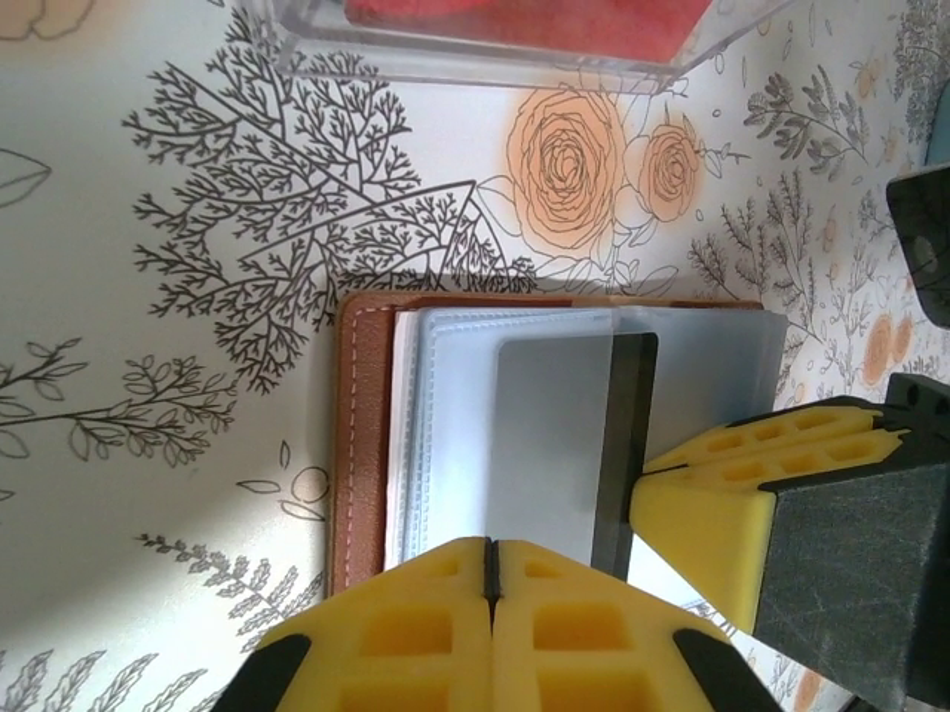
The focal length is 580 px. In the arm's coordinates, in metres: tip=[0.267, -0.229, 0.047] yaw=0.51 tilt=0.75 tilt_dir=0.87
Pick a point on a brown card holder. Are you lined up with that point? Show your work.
Brown card holder: pixel (367, 312)
Where the gripper would land if lowered straight down: (403, 513)
Gap right in the picture ≈ -0.004 m
Gap up in the picture ≈ 0.039 m
Picture right, in the arm's axes = (cos(yaw), sin(yaw)) = (cos(0.51), sin(0.51)) = (0.873, 0.488)
Picture up, in the arm's axes = (-sin(yaw), cos(yaw)) = (-0.488, 0.873)
Move = gap right × picture right + gap up × picture up = -0.004 × (0.873, 0.488) + 0.039 × (-0.488, 0.873) = (-0.023, 0.032) m
New position = tip + move = (0.267, -0.229) + (-0.023, 0.032) = (0.244, -0.197) m
Length of the move = √((-0.023)² + 0.032²) = 0.039 m
Lined up (within 0.02 m)? 0.039 ≥ 0.02, so no
